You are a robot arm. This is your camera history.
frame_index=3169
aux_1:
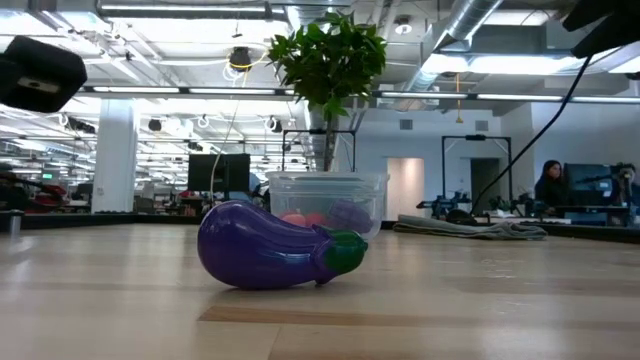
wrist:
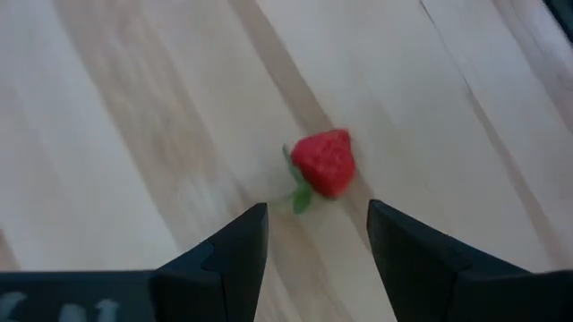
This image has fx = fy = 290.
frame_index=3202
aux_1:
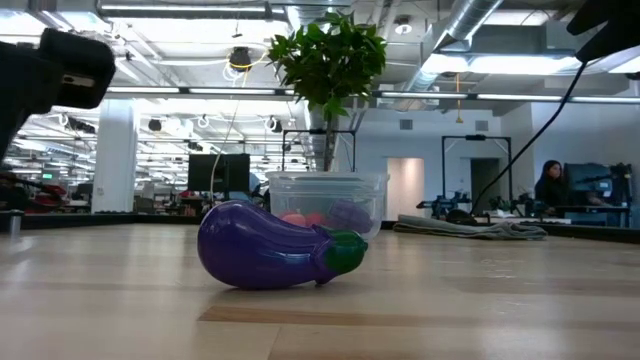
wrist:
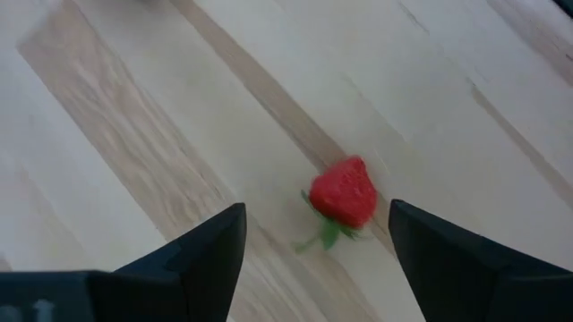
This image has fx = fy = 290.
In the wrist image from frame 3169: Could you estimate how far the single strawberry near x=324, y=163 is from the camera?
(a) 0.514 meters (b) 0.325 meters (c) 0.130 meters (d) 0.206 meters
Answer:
c
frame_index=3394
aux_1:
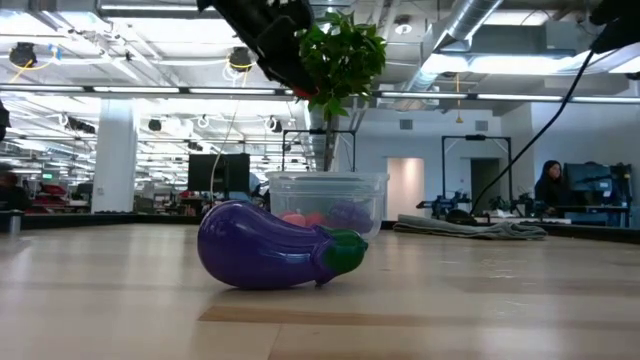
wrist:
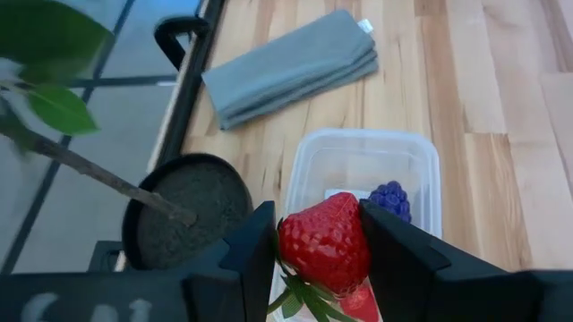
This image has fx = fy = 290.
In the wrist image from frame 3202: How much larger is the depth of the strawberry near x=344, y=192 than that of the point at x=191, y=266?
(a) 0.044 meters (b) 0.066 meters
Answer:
b
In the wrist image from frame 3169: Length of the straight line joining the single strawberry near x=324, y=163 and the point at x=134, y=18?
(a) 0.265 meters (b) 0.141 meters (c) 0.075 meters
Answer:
b
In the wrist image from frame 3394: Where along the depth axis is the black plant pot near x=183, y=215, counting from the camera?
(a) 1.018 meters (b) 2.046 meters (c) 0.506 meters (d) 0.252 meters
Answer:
d
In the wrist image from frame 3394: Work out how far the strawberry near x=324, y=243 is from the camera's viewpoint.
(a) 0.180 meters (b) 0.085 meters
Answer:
b
